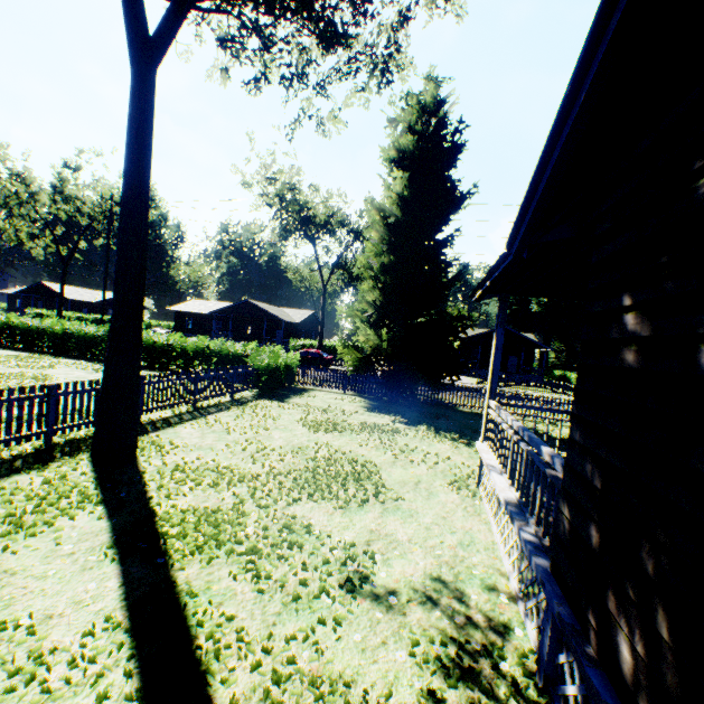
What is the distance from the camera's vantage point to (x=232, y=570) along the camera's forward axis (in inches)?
179

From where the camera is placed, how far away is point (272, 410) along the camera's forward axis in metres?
13.9

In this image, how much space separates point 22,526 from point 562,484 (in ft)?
22.3

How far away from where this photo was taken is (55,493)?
19.3 feet

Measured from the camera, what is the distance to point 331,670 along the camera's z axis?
327 centimetres

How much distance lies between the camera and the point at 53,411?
311 inches

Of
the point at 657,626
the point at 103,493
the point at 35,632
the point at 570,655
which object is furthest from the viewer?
the point at 103,493

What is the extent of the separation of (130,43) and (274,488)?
972cm

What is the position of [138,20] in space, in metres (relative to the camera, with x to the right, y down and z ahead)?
(-4.54, -7.03, 7.66)

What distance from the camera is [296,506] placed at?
6.42 meters

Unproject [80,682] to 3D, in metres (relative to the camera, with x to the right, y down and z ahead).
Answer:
(-2.27, 2.76, 2.98)

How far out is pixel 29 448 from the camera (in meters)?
7.69

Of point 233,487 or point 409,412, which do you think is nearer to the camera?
point 233,487

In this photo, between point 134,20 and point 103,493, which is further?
point 134,20

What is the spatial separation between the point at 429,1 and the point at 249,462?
711 inches

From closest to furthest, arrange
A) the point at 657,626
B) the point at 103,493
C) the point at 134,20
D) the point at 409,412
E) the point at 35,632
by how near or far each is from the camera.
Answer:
the point at 657,626 → the point at 35,632 → the point at 103,493 → the point at 134,20 → the point at 409,412

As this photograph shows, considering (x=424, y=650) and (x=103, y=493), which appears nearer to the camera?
(x=424, y=650)

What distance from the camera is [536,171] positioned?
3.42 meters

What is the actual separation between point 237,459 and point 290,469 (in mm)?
1351

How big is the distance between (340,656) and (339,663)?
7cm

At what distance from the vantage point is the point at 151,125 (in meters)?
7.67

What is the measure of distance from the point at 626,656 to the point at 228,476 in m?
6.73

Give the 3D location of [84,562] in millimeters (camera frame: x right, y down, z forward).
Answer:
(-3296, 2599, 4405)
